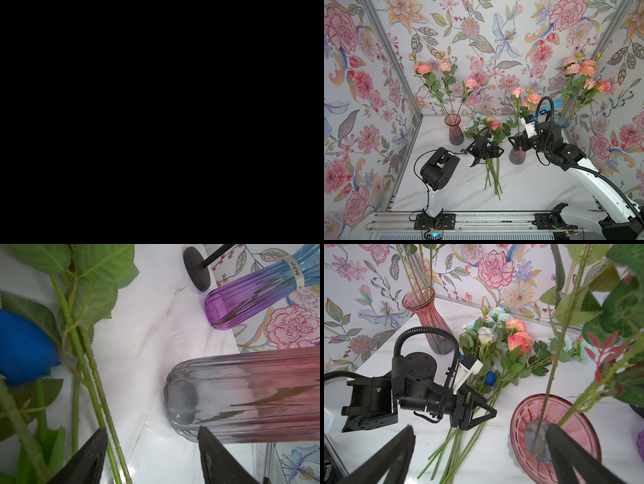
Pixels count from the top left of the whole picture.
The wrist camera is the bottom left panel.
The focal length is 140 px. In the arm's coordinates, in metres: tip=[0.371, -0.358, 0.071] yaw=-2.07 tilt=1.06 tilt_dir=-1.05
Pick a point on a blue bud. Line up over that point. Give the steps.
Blue bud: pixel (17, 345)
Going straight down, the gripper lands at: (114, 430)
Error right in the picture ≈ -0.081 m
Error up in the picture ≈ 0.046 m
Picture right, in the arm's axes = (cos(yaw), sin(yaw)) = (cos(-2.07), sin(-2.07)) = (-0.479, -0.878)
Picture up, in the arm's axes = (-sin(yaw), cos(yaw)) = (0.878, -0.479)
Move = error right × picture right + error up × picture up = -0.081 × (-0.479, -0.878) + 0.046 × (0.878, -0.479) = (0.079, 0.049) m
Target = tip + move = (0.371, -0.358) + (0.079, 0.049) = (0.450, -0.309) m
Distance to move = √(0.079² + 0.049²) = 0.093 m
Already lined up (within 0.02 m)? 0.093 ≥ 0.02, so no
